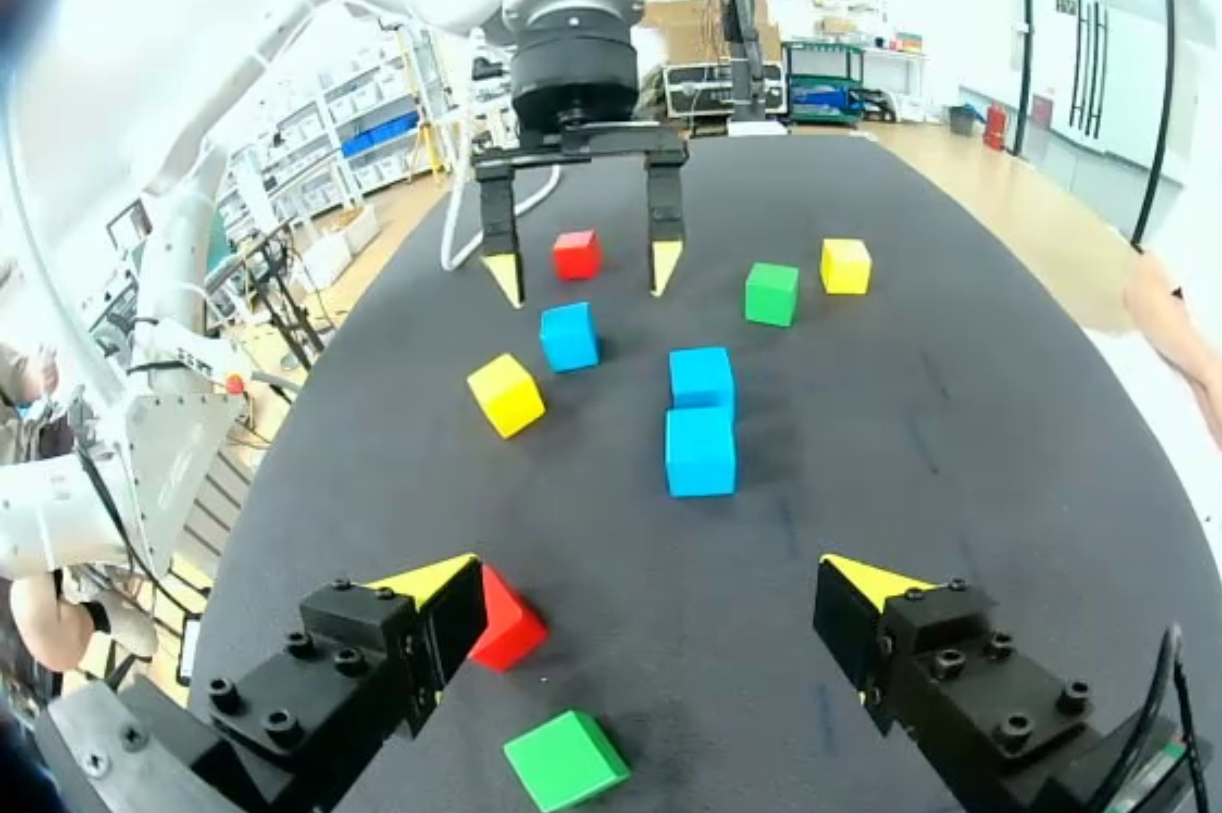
If you walked around to the far side and faced the camera, would the green cube at [770, 288] be on your left or right relative to the yellow cube at [505, 390]?
=> Left.
Looking from the camera, should the label 'the green cube at [770, 288] is on the right of the blue cube at [568, 329]' be rejected?
=> No.
